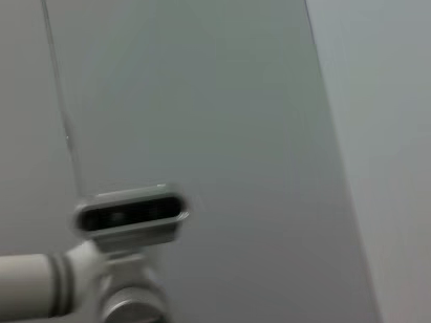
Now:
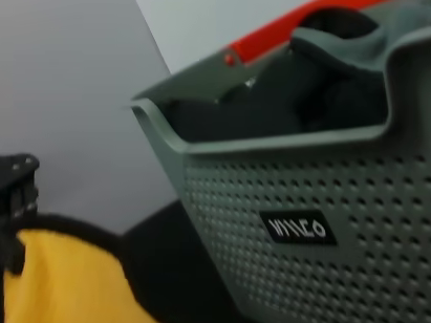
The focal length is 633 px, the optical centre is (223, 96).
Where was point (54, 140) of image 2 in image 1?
out of view
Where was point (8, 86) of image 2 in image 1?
[236, 286]
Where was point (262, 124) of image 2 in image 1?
out of view
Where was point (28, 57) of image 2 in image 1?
[258, 263]
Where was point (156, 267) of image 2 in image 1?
out of view
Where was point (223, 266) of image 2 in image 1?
out of view
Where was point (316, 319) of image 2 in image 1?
out of view
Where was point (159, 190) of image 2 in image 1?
out of view
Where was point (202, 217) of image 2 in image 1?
out of view
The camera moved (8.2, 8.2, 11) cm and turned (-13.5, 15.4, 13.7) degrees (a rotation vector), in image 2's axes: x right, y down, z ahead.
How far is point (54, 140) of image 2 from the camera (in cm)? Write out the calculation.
Same point in image 1: out of view, so can't triangulate
Depth by eye ≈ 81.8 cm
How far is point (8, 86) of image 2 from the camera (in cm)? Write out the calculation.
Same point in image 1: (236, 286)
Lens distortion: small
Without the rotation = (236, 286) rotated by (13.5, -15.4, -13.7) degrees = (93, 146)
Parallax in x = 93 − 8 = 85 px
Pixels from centre = 93 − 223 = -130 px
Depth = (focal length × move right − pixels from centre × move ahead) ÷ parallax = (633 × 8.2 − (-130) × 11) ÷ 85 = (5190.6 − (-1430)) ÷ 85 = 6620.6 ÷ 85 = 77.9 cm
